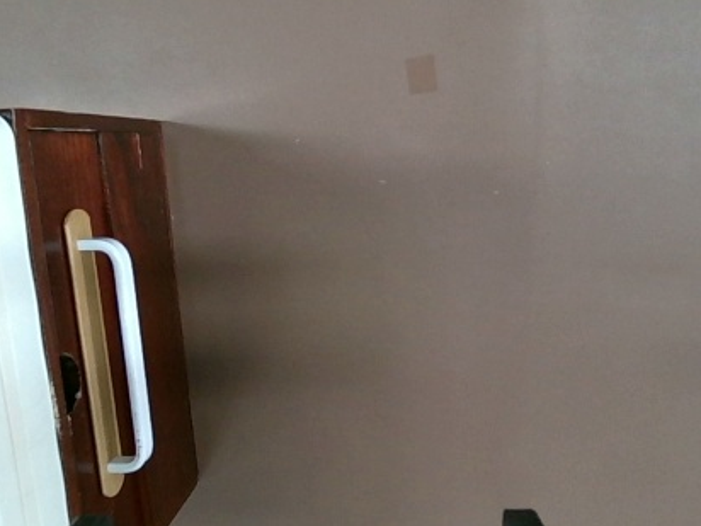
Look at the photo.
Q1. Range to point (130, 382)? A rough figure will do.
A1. 46 centimeters

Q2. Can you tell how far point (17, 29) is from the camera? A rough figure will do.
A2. 58 centimeters

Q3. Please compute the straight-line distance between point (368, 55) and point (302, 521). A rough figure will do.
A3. 44 centimeters

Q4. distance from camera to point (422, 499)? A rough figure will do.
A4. 62 centimeters

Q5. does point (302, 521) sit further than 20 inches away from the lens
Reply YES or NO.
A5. YES

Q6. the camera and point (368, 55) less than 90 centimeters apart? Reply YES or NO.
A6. YES

